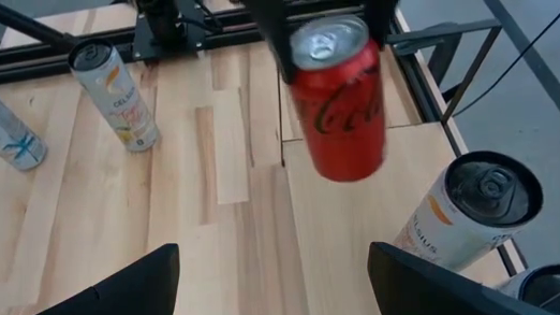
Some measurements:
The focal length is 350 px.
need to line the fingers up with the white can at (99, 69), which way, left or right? left
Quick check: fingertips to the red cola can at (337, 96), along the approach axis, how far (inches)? Close to 6 inches.
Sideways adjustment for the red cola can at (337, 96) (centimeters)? From here, 5 centimeters right.
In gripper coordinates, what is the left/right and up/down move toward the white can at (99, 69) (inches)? Move the gripper 7 inches left and 2 inches up.
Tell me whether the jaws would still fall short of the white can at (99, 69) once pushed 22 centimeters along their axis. yep
